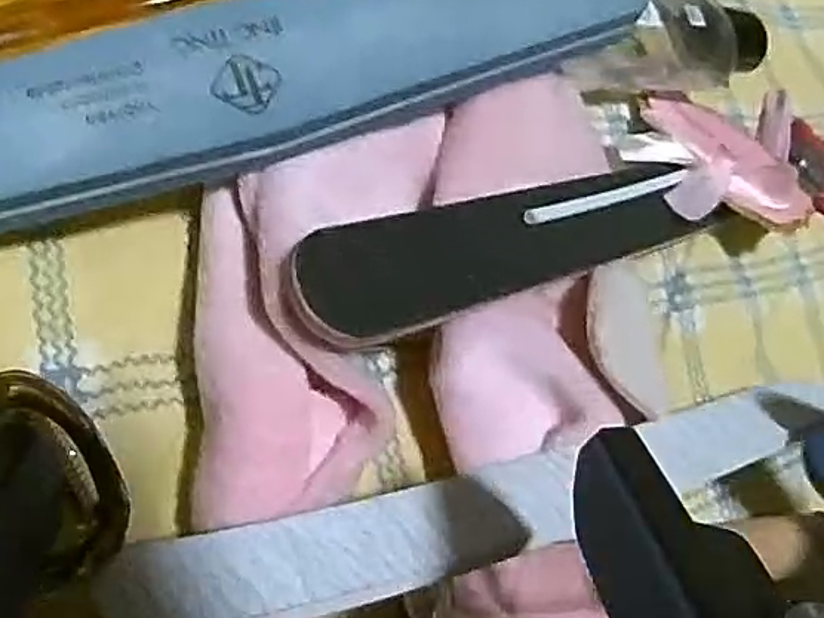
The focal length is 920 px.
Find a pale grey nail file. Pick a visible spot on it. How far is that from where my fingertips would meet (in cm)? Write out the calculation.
Where the fingertips would meet: pixel (316, 442), depth ≈ 13.1 cm
Pale grey nail file: pixel (223, 88), depth ≈ 14.6 cm
Forward = object depth - fingertip depth = 14.6 - 13.1 = 1.5 cm
Right of the fingertips ≈ -1.5 cm
Down from the fingertips ≈ -5.4 cm
Straight-line distance = √(forward² + right² + down²) = √(1.5² + (-1.5)² + (-5.4)²) = 5.8 cm
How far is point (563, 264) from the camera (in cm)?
16.9
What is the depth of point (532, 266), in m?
0.164
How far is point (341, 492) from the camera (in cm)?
14.1
